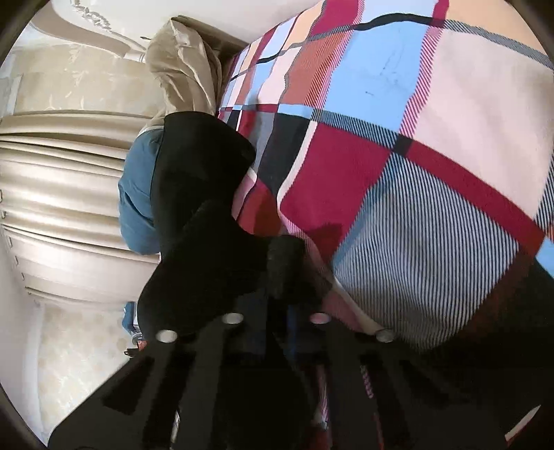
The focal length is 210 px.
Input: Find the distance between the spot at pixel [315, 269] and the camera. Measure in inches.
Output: 4.0
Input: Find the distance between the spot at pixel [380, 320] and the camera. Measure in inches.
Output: 2.7
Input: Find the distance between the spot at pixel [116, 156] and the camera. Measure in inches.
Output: 45.6
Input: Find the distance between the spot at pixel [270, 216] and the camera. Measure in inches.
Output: 5.8
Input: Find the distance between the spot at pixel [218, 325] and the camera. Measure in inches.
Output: 2.7
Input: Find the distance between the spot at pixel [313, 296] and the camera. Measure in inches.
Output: 3.7
